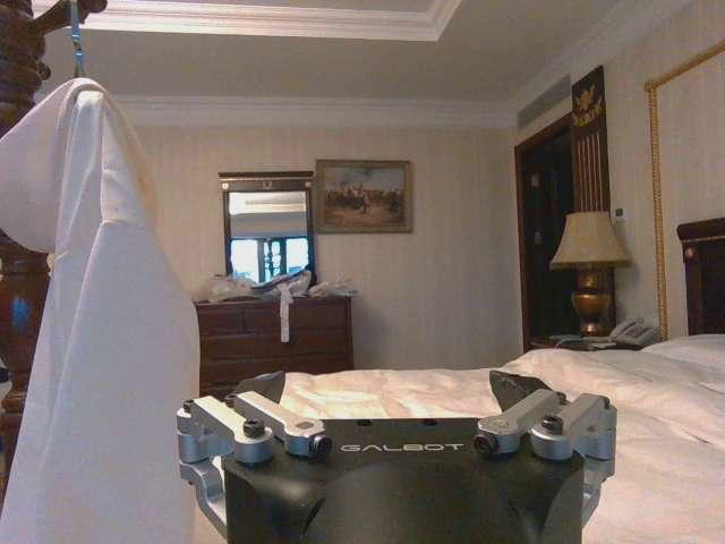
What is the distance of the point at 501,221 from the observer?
4.01 metres

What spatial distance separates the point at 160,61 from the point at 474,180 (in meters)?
2.62

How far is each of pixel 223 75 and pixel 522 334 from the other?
10.500ft

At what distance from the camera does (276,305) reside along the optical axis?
319.3 cm

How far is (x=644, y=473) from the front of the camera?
80.4cm

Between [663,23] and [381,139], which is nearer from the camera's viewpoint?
[663,23]

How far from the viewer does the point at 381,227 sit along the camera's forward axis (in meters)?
3.83

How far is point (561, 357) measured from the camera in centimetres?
165.4

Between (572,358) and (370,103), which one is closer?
(572,358)

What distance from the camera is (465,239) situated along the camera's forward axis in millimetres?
3955

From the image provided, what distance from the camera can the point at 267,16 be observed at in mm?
2680

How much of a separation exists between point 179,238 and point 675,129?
3.37 meters

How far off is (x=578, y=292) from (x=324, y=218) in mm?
2031

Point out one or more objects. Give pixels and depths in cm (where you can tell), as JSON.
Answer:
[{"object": "thin blue hook", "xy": [77, 39]}, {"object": "dark wooden coat stand", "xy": [19, 312], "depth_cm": 59.3}]

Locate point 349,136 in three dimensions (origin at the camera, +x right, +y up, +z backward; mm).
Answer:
(-122, 1199, -3793)

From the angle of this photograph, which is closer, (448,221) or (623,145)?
(623,145)

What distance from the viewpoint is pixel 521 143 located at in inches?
151.07

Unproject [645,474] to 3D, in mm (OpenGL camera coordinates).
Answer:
(508, -355, -799)
